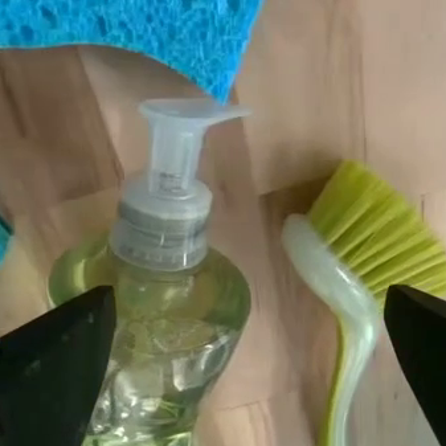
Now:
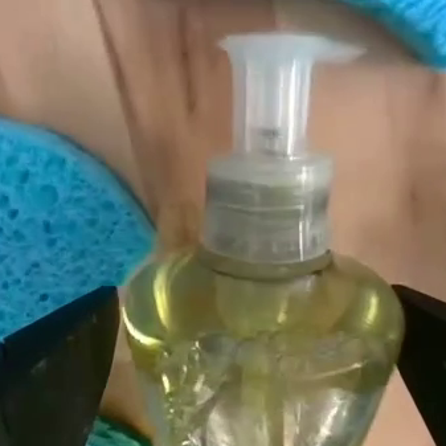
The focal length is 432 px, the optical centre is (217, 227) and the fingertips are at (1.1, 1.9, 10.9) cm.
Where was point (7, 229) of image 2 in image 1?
out of view
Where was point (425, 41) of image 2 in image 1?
[194, 84]
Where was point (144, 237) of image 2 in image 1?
out of view
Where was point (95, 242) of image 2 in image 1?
out of view
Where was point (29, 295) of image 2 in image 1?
out of view
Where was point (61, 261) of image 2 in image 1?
out of view
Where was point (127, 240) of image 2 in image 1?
out of view
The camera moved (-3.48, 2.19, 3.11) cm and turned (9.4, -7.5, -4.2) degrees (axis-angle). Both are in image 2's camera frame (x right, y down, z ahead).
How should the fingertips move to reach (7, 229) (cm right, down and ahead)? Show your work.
Match in image 1: out of view, so can't triangulate
Depth ≈ 10.9 cm
Right of the camera = (x - centre x) * depth / focal length = (7 - 217) * 10.9 / 432 = -5.3 cm
Down from the camera = (y - centre y) * depth / focal length = (229 - 227) * 10.9 / 432 = 0.1 cm
From the fingertips = (right, down, depth) - fingertips = (-5.3, 0.1, 10.9) - (1.1, 1.9, 10.9) = (-6.4, -1.8, 0.0) cm
Between the fingers? no
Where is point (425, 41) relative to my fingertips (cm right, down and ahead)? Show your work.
Match in image 1: (194, 84)
Lens distortion: small
Without the rotation = (194, 84) rotated by (-9.4, 7.5, 4.2) degrees = (258, 160)
Parallax in x = 258 - 425 = -167 px
Pixels from centre = 258 - 217 = 41 px
Depth = (focal length * move right - pixels from centre * move ahead) / parallax = (432 * (-3.48) - 41 * 3.11) / (-167) = (-1503.36 - 127.51) / (-167) = -1630.87 / (-167) = 9.8 cm
Right of the camera = (x - centre x) * depth / focal length = (425 - 217) * 9.8 / 432 = 4.7 cm
Down from the camera = (y - centre y) * depth / focal length = (41 - 227) * 9.8 / 432 = -4.2 cm
From the fingertips = (right, down, depth) - fingertips = (4.7, -4.2, 9.8) - (1.1, 1.9, 10.9) = (3.6, -6.1, -1.1) cm
Between the fingers? no
